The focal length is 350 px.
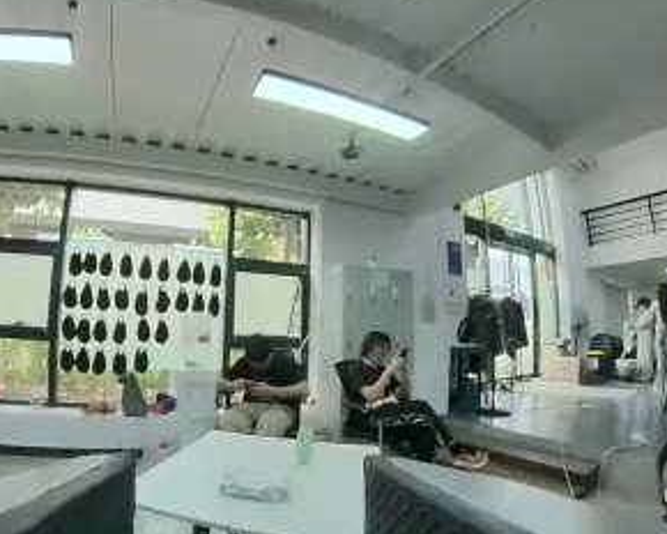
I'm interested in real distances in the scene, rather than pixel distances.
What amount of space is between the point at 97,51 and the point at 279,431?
2.832 meters

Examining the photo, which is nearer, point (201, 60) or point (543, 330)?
point (201, 60)

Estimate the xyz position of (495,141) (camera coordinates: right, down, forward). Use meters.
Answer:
(1.527, -1.151, 3.145)

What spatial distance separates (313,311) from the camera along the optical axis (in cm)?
378.8

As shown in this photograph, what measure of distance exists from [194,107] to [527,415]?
4.513 meters

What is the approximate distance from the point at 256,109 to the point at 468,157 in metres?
2.150

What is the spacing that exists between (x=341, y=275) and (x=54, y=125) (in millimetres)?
2970

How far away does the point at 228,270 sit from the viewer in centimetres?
351.5

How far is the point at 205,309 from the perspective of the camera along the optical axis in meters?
3.313

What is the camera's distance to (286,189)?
3.585 meters

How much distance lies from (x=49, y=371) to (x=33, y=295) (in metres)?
0.754

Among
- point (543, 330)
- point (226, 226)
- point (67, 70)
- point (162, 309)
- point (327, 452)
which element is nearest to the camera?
point (327, 452)

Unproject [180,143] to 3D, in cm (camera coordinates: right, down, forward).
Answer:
(-135.5, -116.0, 288.9)

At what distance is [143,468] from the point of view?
227.8 cm

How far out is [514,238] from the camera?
5.434 m

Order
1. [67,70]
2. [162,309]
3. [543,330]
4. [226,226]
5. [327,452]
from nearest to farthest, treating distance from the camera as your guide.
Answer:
[327,452]
[67,70]
[162,309]
[226,226]
[543,330]

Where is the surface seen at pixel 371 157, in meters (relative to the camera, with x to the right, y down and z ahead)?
(0.394, -1.079, 3.450)

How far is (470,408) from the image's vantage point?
160.58 inches

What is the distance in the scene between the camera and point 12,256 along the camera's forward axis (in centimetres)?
240.4

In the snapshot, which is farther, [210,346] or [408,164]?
[408,164]

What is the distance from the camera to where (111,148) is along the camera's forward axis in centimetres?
264.0

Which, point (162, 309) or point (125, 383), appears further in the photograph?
point (162, 309)

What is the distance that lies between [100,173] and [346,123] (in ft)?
7.365
